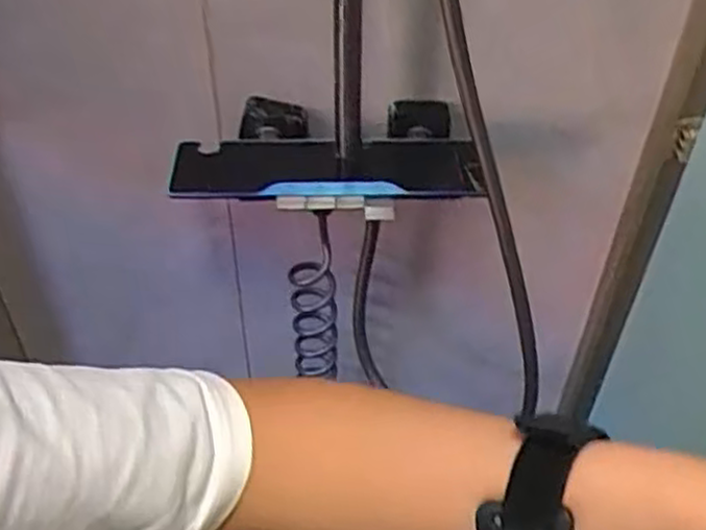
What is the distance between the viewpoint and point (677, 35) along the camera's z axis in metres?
0.72

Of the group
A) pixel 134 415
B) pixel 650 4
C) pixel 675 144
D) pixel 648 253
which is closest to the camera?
pixel 134 415

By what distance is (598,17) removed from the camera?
2.331 feet

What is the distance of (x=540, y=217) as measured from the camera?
2.858ft

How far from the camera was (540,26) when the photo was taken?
0.71m

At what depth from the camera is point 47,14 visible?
2.355 ft

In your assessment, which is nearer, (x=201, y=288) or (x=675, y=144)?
(x=675, y=144)

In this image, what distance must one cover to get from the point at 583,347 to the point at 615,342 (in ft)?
0.15

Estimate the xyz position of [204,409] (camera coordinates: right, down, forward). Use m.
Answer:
(-0.060, 0.059, 0.328)

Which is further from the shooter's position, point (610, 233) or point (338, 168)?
point (610, 233)

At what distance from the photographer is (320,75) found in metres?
0.78

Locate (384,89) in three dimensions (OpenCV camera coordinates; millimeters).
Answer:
(32, -181, 823)

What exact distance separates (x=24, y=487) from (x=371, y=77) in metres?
0.62

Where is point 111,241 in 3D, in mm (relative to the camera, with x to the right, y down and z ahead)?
(-270, -26, 904)

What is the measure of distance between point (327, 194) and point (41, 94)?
0.31m

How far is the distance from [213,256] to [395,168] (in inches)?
10.57

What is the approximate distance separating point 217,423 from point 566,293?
0.68 metres

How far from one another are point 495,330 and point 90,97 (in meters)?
0.53

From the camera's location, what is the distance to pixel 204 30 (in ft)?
2.52

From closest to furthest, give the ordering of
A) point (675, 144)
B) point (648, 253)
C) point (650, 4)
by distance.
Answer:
point (650, 4) < point (675, 144) < point (648, 253)

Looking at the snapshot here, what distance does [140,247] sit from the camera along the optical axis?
0.91 metres

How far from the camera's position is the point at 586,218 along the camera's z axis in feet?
2.83

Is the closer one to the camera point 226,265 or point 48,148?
point 48,148
